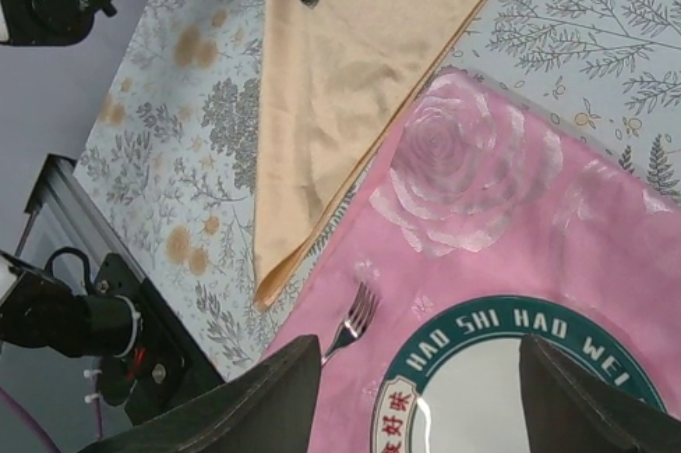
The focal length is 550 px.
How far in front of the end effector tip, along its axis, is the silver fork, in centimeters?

16.9cm

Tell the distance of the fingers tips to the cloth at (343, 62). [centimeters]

38.0cm

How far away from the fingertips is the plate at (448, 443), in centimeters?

23.6cm

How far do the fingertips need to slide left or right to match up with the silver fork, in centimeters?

4.6cm left

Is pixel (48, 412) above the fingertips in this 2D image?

no

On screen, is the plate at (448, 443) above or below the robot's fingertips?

below

